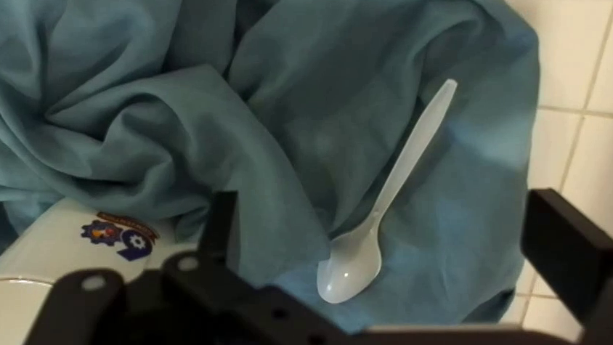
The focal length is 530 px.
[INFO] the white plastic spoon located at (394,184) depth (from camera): 10.7 inches
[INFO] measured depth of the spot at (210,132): 8.9 inches
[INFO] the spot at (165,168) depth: 9.2 inches
